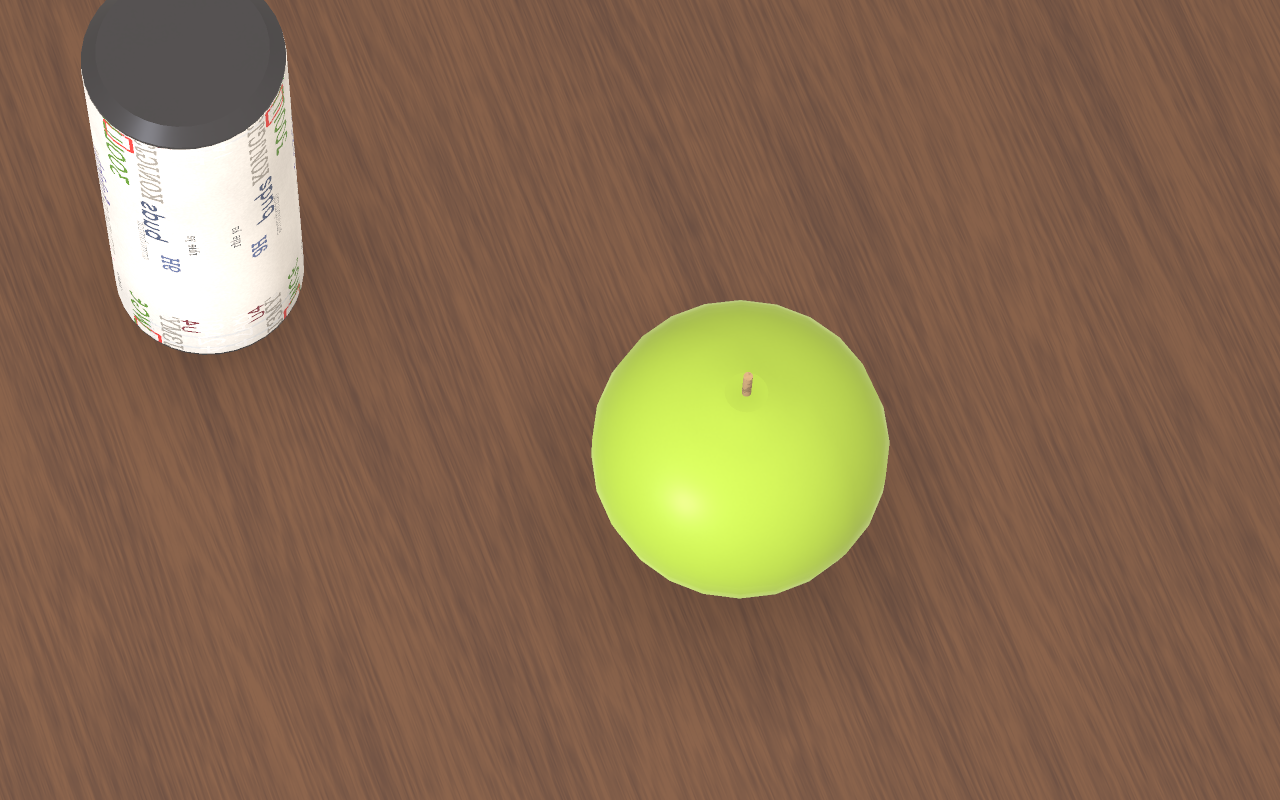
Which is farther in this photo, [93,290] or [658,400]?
[93,290]

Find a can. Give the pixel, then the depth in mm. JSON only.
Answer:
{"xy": [196, 167], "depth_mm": 1261}

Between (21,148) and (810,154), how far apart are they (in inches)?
8.89

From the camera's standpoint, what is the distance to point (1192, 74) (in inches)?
55.70

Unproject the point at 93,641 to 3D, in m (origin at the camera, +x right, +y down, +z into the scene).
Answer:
(-0.149, 0.066, 1.333)

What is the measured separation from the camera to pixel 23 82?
1404mm

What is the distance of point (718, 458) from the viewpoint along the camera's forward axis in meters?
1.283

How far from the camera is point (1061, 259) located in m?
1.389

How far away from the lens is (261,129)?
1261 millimetres

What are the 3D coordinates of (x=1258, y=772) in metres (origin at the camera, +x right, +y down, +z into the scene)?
(0.168, 0.101, 1.326)

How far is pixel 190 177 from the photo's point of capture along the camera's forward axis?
126.6cm

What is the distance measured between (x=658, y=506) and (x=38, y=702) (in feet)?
0.590

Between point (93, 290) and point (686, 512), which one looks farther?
point (93, 290)

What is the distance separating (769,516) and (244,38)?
18.6cm

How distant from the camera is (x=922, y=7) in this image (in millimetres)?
1422

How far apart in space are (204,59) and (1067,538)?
280 millimetres

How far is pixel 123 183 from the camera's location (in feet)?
4.206
